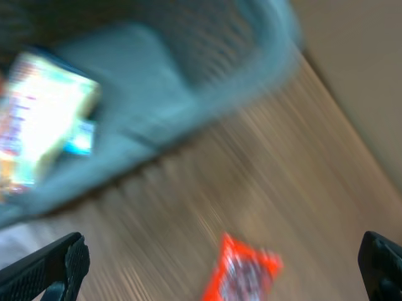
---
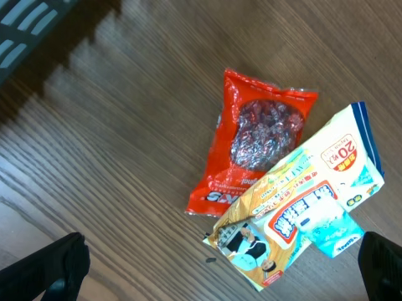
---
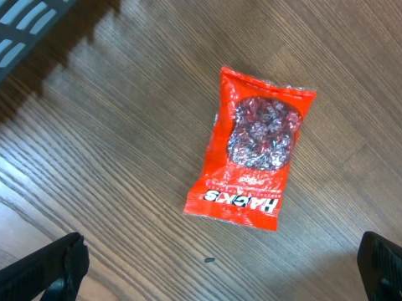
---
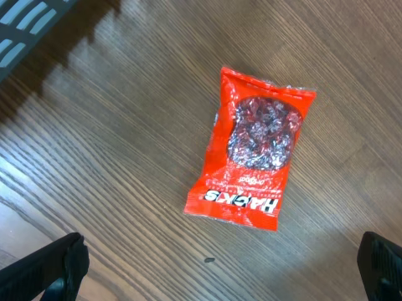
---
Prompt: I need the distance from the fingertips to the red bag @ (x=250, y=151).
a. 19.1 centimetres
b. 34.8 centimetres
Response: a.

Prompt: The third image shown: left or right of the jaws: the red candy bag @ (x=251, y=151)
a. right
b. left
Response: a.

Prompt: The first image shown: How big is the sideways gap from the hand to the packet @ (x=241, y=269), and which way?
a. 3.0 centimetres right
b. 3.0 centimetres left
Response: a.

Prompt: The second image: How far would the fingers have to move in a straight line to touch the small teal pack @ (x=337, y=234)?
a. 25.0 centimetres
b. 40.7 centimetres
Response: a.

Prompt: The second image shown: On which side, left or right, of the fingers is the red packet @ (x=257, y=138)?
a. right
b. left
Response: a.

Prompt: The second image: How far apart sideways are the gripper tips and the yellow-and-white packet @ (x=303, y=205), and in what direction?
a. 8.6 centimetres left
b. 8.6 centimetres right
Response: b.

